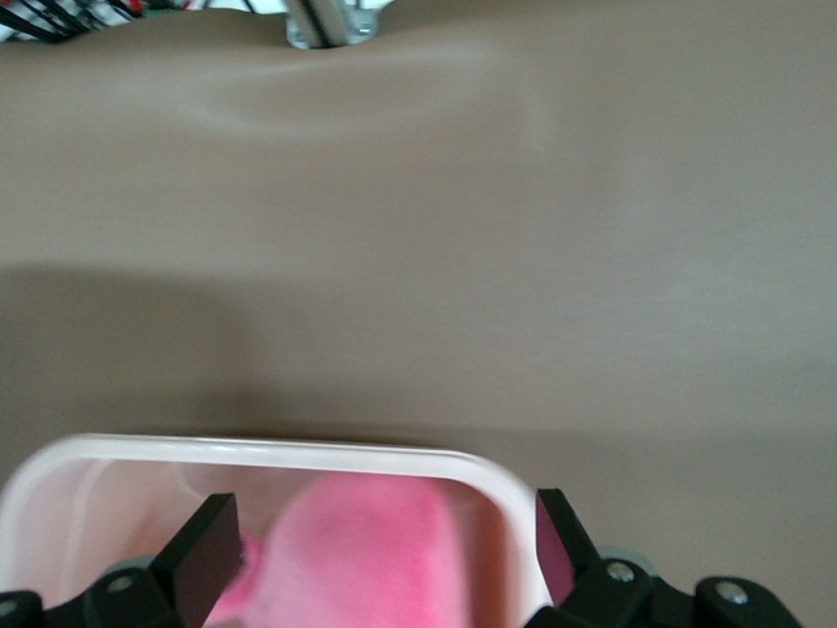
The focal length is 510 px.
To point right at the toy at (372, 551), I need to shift 18 millimeters to the left and 97 millimeters down.
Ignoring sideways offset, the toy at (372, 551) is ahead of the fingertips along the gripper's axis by 128 millimeters.
